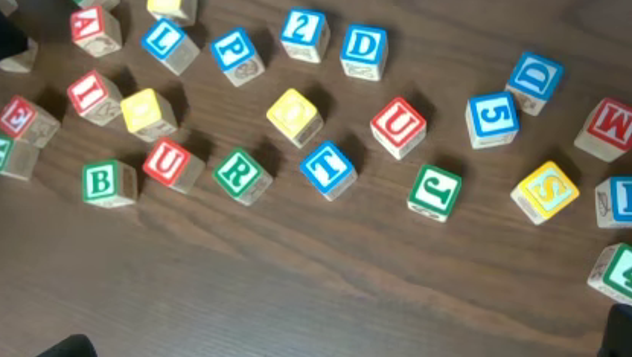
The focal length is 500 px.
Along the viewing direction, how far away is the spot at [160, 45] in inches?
Approx. 16.3 inches.
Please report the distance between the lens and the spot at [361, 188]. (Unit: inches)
Approx. 15.1 inches.
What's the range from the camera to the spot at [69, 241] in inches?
Approx. 16.7 inches.
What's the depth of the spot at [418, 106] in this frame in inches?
Approx. 15.3 inches.
